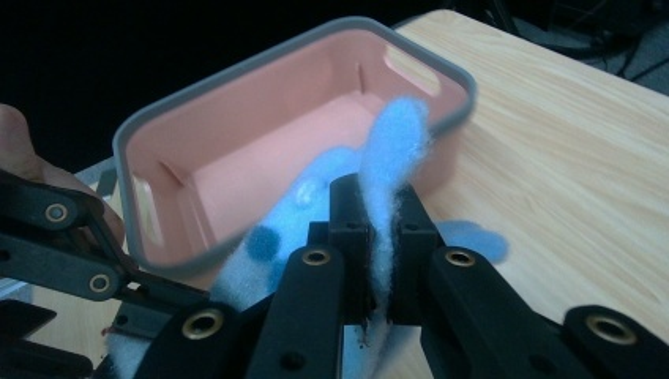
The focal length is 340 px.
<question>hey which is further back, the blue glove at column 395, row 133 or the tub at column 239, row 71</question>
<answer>My answer is the tub.</answer>
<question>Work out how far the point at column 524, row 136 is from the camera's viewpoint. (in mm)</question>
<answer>Depth: 324 mm.</answer>
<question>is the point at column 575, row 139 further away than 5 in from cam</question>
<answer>yes</answer>
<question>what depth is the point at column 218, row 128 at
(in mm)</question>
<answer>The depth is 357 mm.</answer>
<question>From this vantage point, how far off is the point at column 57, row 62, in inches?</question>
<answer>Around 24.0 in.</answer>
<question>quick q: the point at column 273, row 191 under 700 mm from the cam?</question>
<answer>yes</answer>
